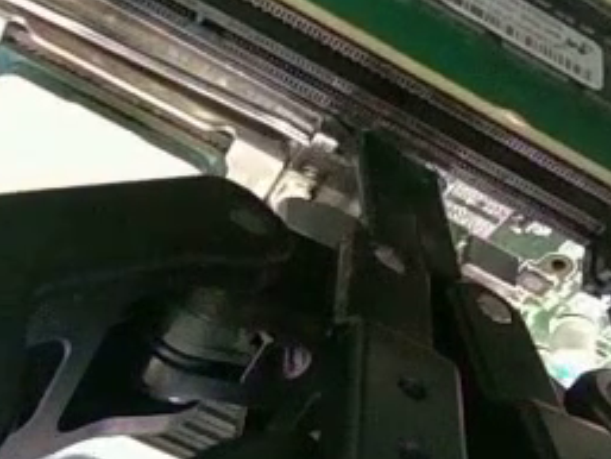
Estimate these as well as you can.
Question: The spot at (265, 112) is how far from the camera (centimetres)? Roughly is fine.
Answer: 15 centimetres.

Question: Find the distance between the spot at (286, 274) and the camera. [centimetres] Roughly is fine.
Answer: 12 centimetres.

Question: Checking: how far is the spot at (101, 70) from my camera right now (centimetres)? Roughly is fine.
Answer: 15 centimetres.

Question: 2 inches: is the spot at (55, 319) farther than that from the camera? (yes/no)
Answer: Yes.

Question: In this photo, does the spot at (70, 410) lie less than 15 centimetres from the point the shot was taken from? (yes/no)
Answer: Yes.

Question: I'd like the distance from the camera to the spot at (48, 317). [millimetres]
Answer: 90 millimetres.

